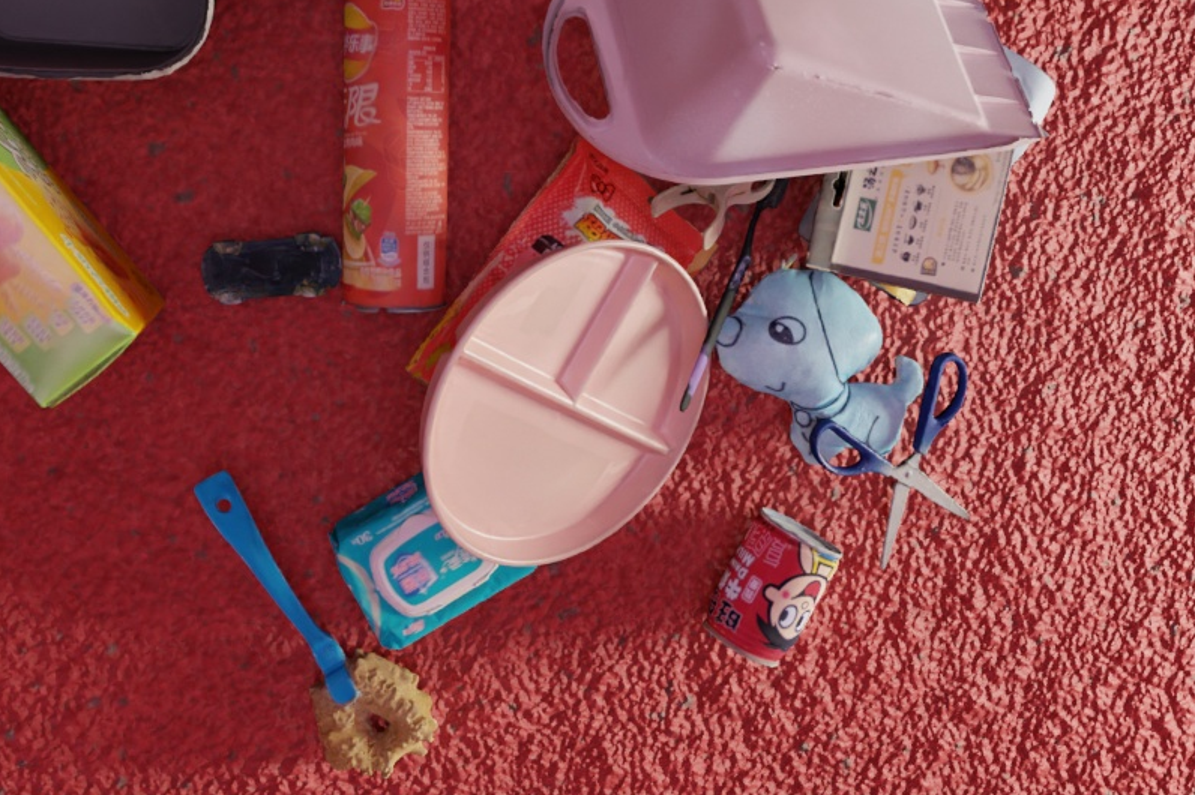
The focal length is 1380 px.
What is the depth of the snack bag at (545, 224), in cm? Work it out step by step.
Edge pixels: (598, 150), (420, 381)
Actual size across the line of sight ≈ 19.6 cm
Size in the image = √((598 - 420)² + (381 - 150)²) = 292 px
Distance = focal length · actual size / size in the image = 1380 · 19.6 / 292 = 92.6 cm
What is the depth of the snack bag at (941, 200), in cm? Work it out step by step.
Edge pixels: (1005, 48), (908, 305)
Actual size across the line of sight ≈ 19.2 cm
Size in the image = √((1005 - 908)² + (305 - 48)²) = 275 px
Distance = focal length · actual size / size in the image = 1380 · 19.2 / 275 = 96.3 cm
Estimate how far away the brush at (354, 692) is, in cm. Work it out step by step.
Edge pixels: (226, 473), (378, 776)
Actual size across the line of sight ≈ 23.0 cm
Size in the image = √((378 - 226)² + (776 - 473)²) = 339 px
Distance = focal length · actual size / size in the image = 1380 · 23.0 / 339 = 93.6 cm
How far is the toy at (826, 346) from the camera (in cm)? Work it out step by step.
Edge pixels: (755, 285), (897, 444)
Actual size across the line of sight ≈ 14.9 cm
Size in the image = √((897 - 755)² + (444 - 285)²) = 213 px
Distance = focal length · actual size / size in the image = 1380 · 14.9 / 213 = 96.5 cm
